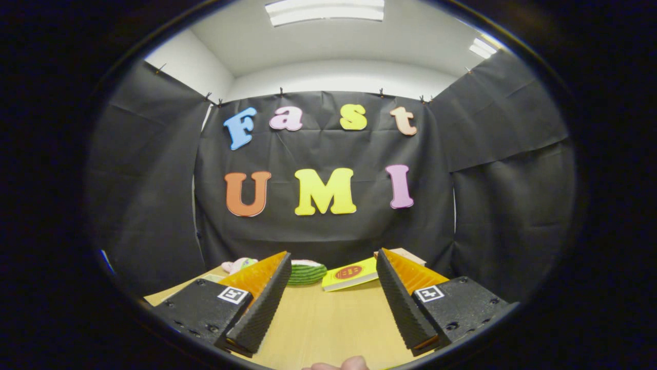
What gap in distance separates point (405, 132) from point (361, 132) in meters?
0.318

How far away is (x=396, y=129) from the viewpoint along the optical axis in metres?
1.013

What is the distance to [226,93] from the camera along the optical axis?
105.2cm

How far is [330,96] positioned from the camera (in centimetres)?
103.9

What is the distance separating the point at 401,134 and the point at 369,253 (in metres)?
0.900

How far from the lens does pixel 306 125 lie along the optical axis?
39.15 inches

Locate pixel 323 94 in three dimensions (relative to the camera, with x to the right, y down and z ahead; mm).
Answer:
(-75, -780, 1038)

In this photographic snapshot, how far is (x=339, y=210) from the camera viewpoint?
3.053ft

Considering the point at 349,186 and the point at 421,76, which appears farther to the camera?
the point at 421,76

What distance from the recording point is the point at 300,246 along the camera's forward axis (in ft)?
2.861

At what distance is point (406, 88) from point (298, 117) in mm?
1029

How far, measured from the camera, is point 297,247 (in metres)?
0.869

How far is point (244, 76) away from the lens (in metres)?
1.110

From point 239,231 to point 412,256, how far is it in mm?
982

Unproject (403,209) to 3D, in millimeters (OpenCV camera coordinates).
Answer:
(436, 161, 952)

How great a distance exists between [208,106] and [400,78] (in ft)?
5.596

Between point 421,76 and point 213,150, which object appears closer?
point 213,150

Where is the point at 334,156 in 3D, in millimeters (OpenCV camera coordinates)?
(7, -205, 970)

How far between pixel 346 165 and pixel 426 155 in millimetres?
579

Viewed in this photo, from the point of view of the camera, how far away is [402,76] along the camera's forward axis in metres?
1.151

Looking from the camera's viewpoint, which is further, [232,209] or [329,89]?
[329,89]
